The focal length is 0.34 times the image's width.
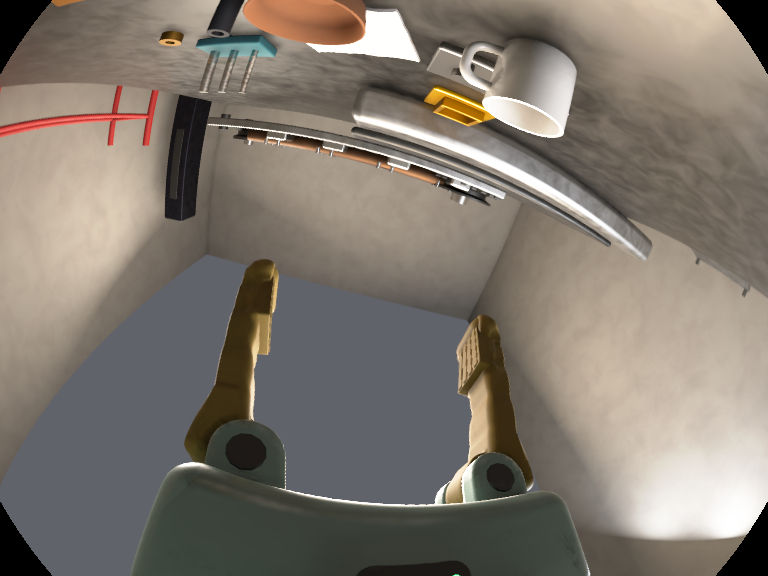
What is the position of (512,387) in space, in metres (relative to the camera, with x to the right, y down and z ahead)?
(1.308, 1.013, 2.347)

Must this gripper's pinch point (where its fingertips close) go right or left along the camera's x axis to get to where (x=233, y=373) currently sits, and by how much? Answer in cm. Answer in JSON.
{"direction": "left", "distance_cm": 3.8}

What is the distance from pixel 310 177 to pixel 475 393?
311.1 cm

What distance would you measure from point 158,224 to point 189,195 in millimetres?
635

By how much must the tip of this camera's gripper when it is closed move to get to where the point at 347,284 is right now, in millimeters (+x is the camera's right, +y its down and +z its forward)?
(-471, -58, 3290)

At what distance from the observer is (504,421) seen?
3.02 inches

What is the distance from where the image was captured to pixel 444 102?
0.403m

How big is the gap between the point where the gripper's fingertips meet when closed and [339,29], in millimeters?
314

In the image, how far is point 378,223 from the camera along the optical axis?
3063 mm

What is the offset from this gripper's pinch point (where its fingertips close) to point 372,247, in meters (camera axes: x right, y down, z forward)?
(-0.136, -0.506, 3.066)

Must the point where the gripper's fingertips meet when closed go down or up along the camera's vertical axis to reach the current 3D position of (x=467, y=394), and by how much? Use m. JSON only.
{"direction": "down", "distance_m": 0.037}

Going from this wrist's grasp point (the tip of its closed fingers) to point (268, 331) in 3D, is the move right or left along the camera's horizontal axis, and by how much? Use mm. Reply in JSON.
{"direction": "left", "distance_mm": 40}

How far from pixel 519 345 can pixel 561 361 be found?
0.633m

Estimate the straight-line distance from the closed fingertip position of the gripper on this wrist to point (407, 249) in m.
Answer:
3.139

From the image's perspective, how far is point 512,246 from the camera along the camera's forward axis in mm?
2997

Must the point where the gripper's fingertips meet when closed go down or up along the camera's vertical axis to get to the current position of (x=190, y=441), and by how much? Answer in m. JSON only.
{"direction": "down", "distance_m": 0.023}

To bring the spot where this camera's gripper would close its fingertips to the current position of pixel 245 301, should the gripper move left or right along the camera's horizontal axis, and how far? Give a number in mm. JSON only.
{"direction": "left", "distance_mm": 50}

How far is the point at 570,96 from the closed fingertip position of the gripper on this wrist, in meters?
0.271

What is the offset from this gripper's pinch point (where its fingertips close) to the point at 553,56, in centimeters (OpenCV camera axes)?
(15.9, -22.4, 0.4)

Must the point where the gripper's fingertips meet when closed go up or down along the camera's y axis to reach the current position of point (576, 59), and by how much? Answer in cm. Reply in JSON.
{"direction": "up", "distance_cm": 23.0}
